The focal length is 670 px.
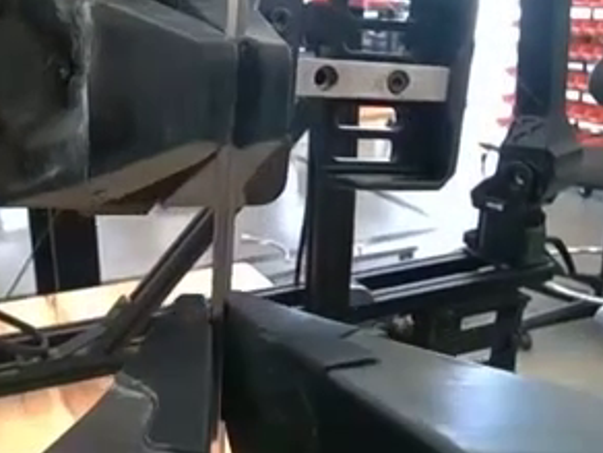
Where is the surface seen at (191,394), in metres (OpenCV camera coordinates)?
(-0.012, 0.017, 0.070)

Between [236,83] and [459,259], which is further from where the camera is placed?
[459,259]

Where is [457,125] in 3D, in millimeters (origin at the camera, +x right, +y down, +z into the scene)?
(40, -27, 190)

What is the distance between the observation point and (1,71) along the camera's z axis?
0.122m

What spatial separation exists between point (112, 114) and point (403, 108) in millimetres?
108

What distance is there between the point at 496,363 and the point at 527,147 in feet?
0.746

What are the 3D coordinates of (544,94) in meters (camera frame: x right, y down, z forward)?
(0.238, -0.134, 0.732)

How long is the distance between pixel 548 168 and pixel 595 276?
1.934 m

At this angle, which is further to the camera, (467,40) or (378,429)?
(467,40)

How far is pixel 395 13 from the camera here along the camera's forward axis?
0.187m

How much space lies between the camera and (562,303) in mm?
2445

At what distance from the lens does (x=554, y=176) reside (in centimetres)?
73.7

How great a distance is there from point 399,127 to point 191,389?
0.136 m

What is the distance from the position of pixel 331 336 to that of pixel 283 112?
30 mm

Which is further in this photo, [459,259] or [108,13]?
[459,259]

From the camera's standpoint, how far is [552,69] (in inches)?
28.57

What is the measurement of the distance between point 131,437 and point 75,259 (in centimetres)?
105.2

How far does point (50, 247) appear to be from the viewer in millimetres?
1036

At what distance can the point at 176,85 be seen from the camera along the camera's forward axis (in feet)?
0.292

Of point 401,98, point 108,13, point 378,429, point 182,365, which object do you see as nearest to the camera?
point 378,429

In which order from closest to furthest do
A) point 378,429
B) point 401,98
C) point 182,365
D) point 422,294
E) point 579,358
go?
point 378,429
point 182,365
point 401,98
point 422,294
point 579,358

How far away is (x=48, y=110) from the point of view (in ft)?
0.415

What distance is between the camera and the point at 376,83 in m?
0.176
